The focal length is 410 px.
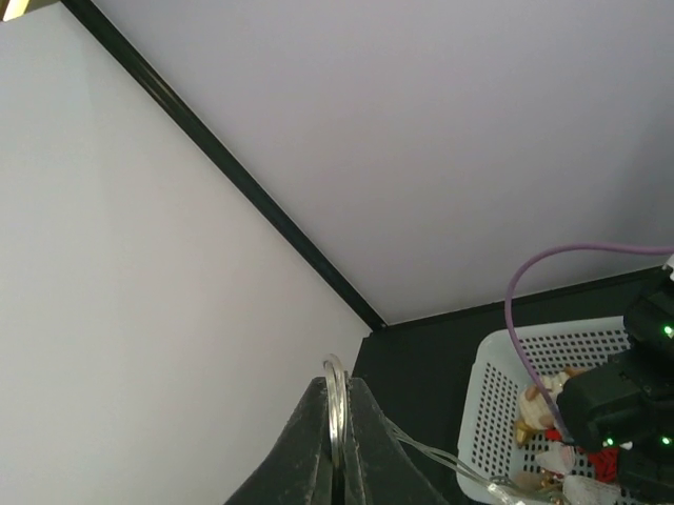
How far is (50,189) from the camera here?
0.62m

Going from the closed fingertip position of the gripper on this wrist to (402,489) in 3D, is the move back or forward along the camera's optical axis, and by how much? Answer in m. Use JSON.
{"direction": "back", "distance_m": 0.043}

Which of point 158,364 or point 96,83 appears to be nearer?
point 158,364

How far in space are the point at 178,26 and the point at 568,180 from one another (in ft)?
2.42

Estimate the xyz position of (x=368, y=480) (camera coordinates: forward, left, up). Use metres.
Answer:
(0.055, -0.004, -0.030)

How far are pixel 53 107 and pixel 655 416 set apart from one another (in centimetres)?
88.8

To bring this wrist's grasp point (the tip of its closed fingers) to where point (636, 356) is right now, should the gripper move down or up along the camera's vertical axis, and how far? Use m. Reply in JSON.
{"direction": "down", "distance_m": 0.060}

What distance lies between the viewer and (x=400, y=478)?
2.17 inches

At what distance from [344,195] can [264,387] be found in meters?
0.42

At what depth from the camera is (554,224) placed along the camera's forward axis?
76.1cm

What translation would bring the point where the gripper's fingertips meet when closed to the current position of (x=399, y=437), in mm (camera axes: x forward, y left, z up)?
(686, -116, -312)

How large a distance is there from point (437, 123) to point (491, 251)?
11.94 inches

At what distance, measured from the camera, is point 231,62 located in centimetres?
74.7

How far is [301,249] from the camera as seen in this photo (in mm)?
984

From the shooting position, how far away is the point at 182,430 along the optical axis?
67.0 cm

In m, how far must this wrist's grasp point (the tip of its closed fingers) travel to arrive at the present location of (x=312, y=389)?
0.01

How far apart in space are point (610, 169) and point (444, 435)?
0.53 metres

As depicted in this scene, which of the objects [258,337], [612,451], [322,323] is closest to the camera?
[612,451]

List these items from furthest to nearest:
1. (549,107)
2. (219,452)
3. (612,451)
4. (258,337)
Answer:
1. (258,337)
2. (219,452)
3. (549,107)
4. (612,451)

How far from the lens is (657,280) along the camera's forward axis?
0.36 meters

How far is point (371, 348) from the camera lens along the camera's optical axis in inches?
40.70

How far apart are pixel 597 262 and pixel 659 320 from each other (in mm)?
500

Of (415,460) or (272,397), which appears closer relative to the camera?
(415,460)

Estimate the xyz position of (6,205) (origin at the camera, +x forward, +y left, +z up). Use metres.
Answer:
(0.577, 0.469, 0.070)

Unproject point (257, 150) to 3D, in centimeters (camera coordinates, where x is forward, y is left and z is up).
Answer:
(86.5, 16.9, 21.9)

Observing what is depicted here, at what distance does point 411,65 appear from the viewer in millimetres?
647

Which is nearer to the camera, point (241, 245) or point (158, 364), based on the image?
point (158, 364)
